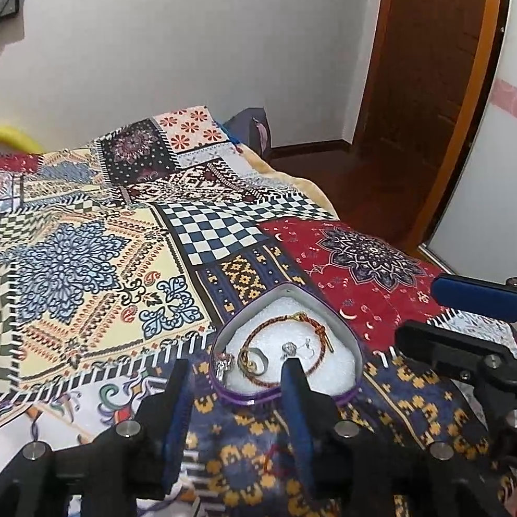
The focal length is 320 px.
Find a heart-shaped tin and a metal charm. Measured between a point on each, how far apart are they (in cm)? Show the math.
Heart-shaped tin: pixel (348, 341), depth ≈ 21.0 cm
Metal charm: pixel (224, 364), depth ≈ 20.7 cm
Difference across the image ≈ 8.6 cm
Depth difference = 21.0 - 20.7 = 0.3 cm
Distance = sqrt(difference across the image^2 + depth difference^2) = sqrt(8.6^2 + 0.3^2) = 8.6 cm
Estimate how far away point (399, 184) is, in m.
1.77
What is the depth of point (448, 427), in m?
0.18
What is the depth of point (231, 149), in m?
0.65
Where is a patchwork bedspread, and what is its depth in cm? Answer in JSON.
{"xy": [82, 265], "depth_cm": 28.2}
